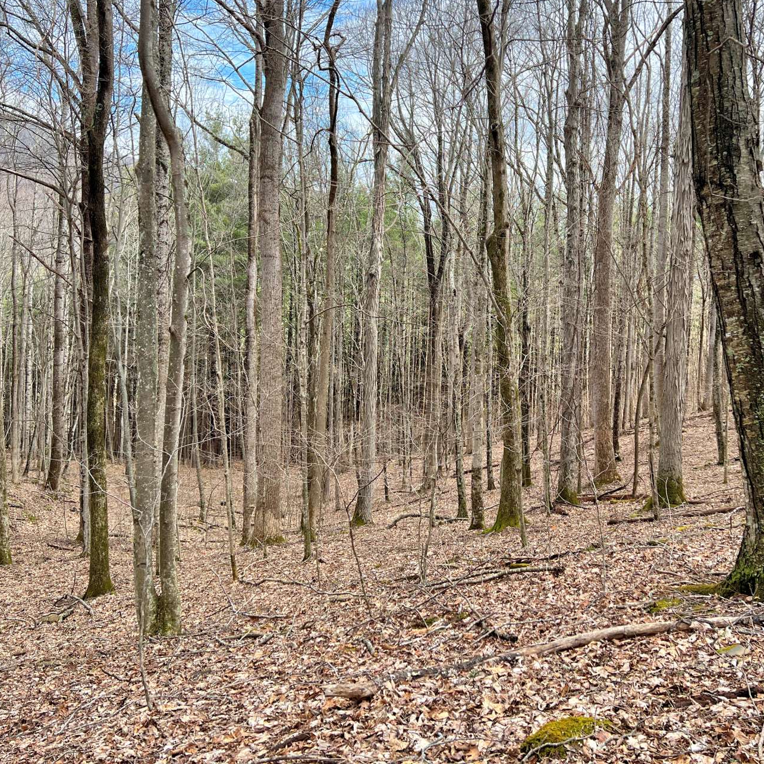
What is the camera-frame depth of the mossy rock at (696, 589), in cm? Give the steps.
Edge pixels: (677, 588), (720, 588)
True size across the view ≈ 29.7 cm
Size in the image = 720 − 677 = 43 px
Focal length ≈ 650 px
Depth = focal length × true size / size in the image = 650 × 29.7 / 43 = 449.0 cm
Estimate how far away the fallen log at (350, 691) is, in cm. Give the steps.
Edge pixels: (324, 692), (376, 692)
True size across the view ≈ 30.2 cm
Size in the image = 376 − 324 = 52 px
Depth = focal length × true size / size in the image = 650 × 30.2 / 52 = 377.5 cm
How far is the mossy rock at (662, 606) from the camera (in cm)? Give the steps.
Edge pixels: (646, 609), (682, 600)
True size across the view ≈ 24.3 cm
Size in the image = √((682 − 646)² + (609 − 600)²) = 37 px
Depth = focal length × true size / size in the image = 650 × 24.3 / 37 = 426.9 cm
